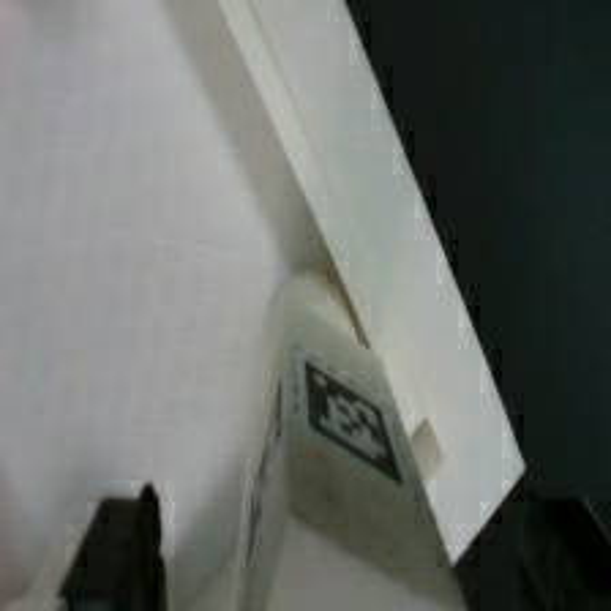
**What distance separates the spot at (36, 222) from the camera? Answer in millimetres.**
146 mm

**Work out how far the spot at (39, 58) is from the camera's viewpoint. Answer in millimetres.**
138 mm

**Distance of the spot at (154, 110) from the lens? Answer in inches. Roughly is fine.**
6 in

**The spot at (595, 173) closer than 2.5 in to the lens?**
nope

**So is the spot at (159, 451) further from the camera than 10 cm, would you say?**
yep

